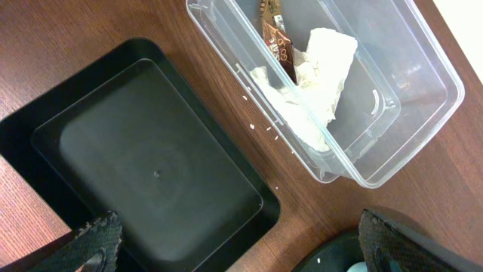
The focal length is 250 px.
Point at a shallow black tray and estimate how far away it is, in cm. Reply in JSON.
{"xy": [116, 144], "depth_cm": 29.8}
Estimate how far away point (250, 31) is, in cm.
24.5
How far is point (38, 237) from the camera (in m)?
0.274
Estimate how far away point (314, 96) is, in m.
0.324
